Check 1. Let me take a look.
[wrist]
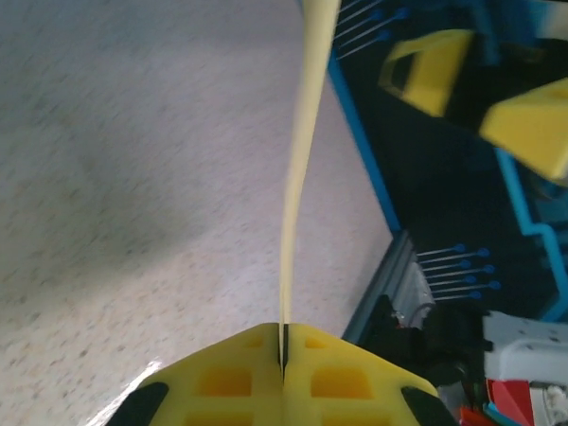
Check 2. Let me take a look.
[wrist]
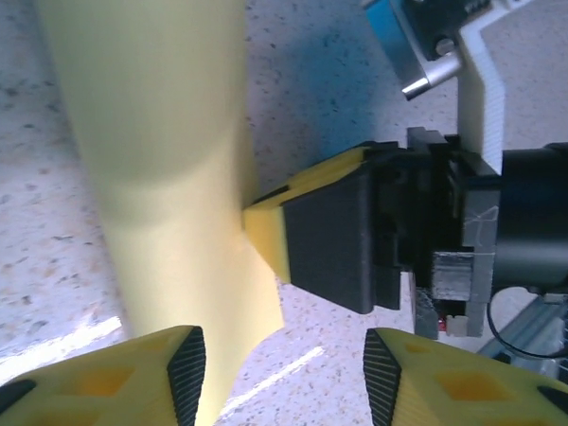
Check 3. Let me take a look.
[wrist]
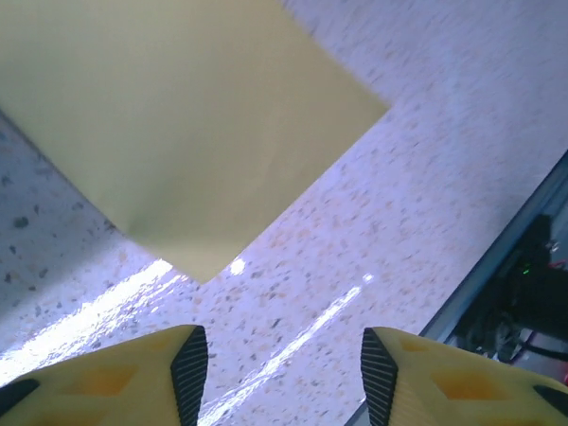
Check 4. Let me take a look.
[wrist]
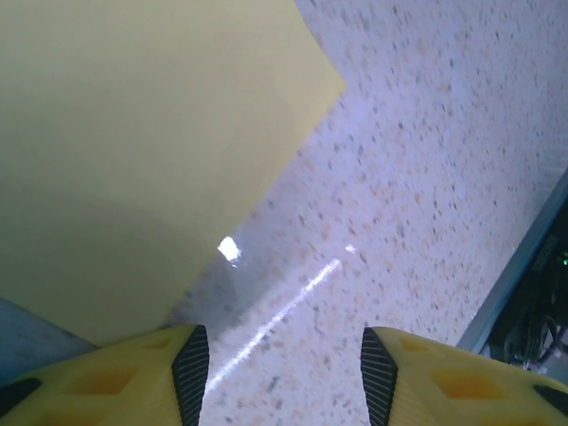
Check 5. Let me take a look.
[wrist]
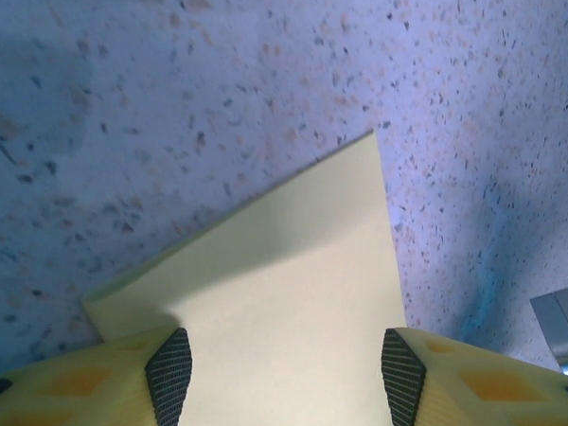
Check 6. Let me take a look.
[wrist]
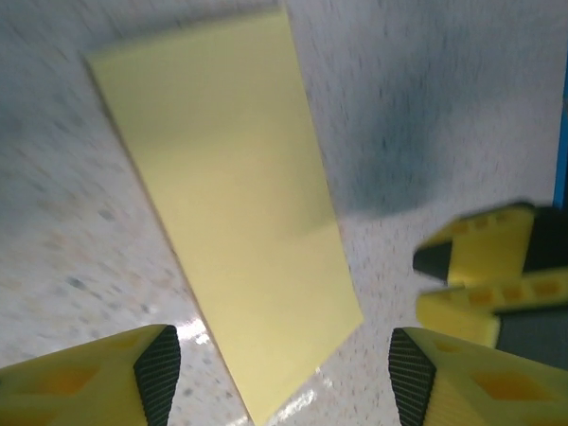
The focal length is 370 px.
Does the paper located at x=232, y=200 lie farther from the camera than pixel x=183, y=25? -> yes
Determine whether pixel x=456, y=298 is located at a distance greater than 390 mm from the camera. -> no
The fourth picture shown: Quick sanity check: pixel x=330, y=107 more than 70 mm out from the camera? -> yes
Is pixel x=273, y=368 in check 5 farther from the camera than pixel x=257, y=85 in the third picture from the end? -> yes
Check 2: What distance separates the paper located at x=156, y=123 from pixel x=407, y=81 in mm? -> about 96 mm
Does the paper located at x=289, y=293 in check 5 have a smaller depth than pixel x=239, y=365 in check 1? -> no
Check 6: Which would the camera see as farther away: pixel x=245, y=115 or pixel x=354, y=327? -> pixel x=354, y=327
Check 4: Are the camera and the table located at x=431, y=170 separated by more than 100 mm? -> yes
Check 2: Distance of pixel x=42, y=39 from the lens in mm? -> about 124 mm
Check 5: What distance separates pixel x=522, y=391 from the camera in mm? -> about 61 mm
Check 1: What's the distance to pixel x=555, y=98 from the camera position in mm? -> about 159 mm
